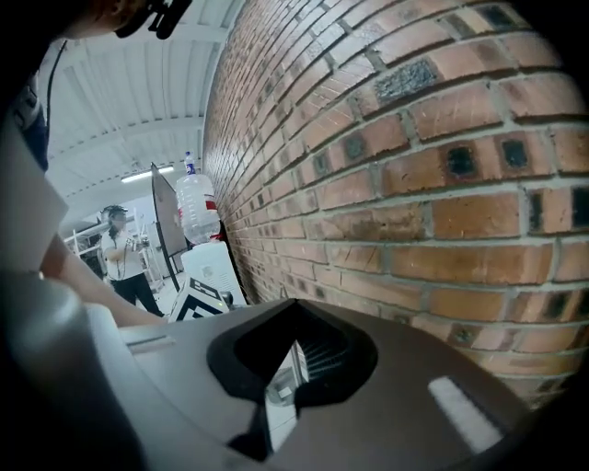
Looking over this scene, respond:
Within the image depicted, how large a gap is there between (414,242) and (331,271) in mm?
181

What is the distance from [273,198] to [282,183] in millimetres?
67

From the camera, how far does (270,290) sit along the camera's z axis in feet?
2.281

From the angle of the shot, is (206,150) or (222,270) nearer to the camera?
(222,270)

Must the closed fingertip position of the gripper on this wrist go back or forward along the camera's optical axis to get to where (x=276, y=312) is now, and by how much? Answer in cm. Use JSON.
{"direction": "back", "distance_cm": 2.6}

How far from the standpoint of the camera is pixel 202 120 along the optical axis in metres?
1.694

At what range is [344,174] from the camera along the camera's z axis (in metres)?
0.213

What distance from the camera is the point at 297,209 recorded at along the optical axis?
334mm

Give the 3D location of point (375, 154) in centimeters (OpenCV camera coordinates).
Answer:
(10.9, -10.6, 16.5)

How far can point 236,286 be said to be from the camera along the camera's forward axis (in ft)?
2.597

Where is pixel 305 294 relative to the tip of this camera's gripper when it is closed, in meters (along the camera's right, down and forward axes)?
(0.030, 0.152, 0.307)

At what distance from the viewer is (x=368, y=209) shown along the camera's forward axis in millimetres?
198

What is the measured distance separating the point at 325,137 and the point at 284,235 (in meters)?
0.283

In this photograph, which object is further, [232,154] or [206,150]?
[206,150]

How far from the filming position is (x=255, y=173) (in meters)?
0.472

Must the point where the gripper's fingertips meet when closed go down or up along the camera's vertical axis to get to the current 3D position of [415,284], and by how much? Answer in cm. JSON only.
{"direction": "down", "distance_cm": 2.7}

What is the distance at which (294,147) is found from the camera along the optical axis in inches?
11.24

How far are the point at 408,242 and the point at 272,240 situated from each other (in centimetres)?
41.3

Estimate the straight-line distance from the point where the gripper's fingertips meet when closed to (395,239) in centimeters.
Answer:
16.6

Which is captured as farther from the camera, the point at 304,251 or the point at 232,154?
the point at 232,154

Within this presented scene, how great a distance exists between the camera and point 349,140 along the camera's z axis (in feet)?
0.618

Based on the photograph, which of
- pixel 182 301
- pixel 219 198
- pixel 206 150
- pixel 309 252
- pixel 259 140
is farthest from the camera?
pixel 206 150

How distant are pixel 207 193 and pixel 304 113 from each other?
79.1cm

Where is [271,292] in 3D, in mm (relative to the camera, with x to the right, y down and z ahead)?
(-135, 331, 684)

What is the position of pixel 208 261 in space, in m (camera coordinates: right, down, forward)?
(-0.517, 0.184, 0.714)

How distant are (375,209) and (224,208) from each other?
4.143 ft

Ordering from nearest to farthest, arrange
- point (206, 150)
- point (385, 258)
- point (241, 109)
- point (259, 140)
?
point (385, 258) → point (259, 140) → point (241, 109) → point (206, 150)
